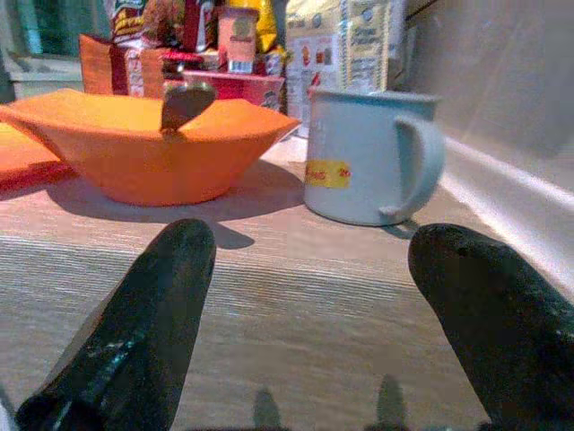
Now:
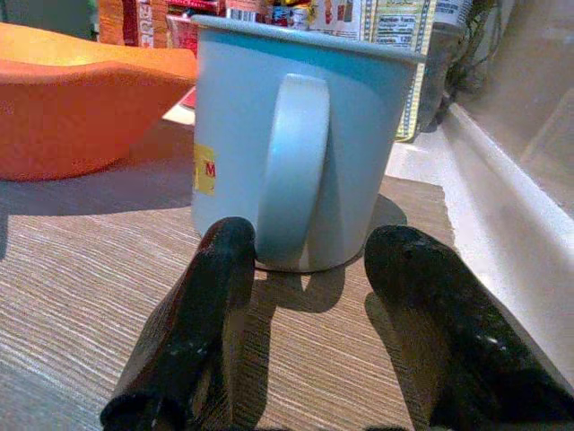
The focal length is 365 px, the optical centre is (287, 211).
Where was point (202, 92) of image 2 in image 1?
[339, 131]
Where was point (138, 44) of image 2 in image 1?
[128, 93]
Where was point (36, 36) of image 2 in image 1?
[125, 103]
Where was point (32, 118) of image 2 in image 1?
[237, 158]
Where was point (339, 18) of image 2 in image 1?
[318, 61]
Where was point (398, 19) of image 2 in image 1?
[364, 59]
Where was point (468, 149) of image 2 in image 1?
hidden
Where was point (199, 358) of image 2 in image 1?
on the gripper
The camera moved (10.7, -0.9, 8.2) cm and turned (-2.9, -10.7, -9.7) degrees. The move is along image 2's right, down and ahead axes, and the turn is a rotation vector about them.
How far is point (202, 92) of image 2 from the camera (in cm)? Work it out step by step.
Same point in image 1: (339, 131)
Lens distortion: small
Corrected for the turn = (339, 131) rotated by (2.9, 10.7, 9.7) degrees = (428, 124)
Disparity in x = 428 - 202 = 226 px
Pixels from centre = 428 - 287 = 141 px
Depth = (focal length * move right - pixels from centre * move ahead) / disparity = (365 * 10.7 - 141 * 8.2) / 226 = (3905.5 - 1156.2) / 226 = 2749.3 / 226 = 12.2 cm
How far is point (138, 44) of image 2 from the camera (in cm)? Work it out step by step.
Same point in image 1: (128, 93)
Lens distortion: small
Corrected for the turn = (128, 93) rotated by (2.9, 10.7, 9.7) degrees = (224, 61)
Disparity in x = 224 - 138 = 86 px
Pixels from centre = 224 - 287 = -63 px
Depth = (focal length * move right - pixels from centre * move ahead) / disparity = (365 * 10.7 - (-63) * 8.2) / 86 = (3905.5 - (-516.6)) / 86 = 4422.1 / 86 = 51.4 cm
